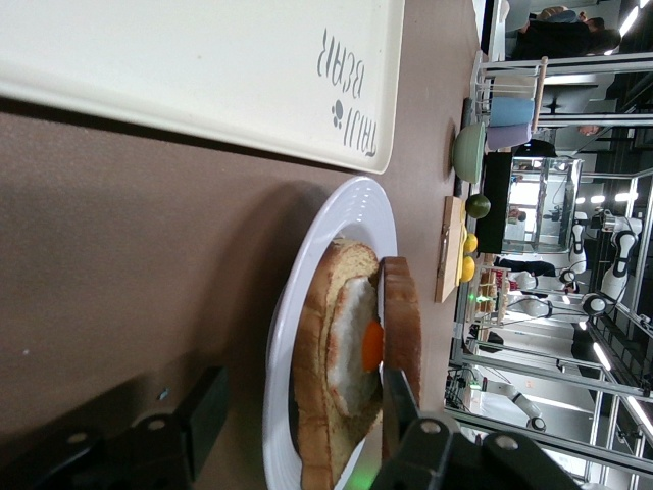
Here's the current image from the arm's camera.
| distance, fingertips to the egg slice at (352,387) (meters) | 0.071 |
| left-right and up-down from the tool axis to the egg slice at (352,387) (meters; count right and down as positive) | (0.023, 0.023) |
